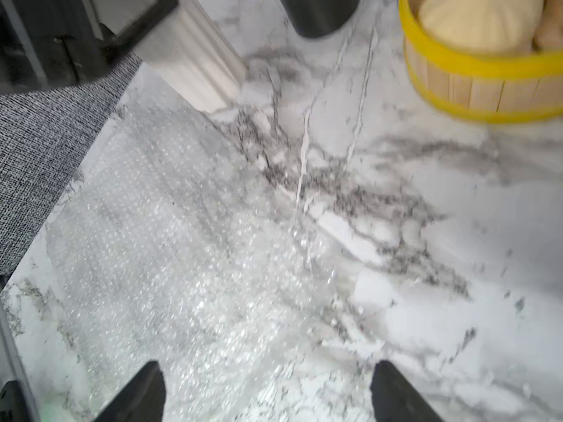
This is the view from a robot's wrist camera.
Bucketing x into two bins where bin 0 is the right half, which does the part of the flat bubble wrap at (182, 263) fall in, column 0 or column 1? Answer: column 1
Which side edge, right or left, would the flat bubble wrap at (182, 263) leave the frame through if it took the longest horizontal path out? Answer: right
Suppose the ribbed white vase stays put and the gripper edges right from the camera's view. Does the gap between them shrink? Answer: no
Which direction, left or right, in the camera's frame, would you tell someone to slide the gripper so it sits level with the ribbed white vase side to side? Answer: left
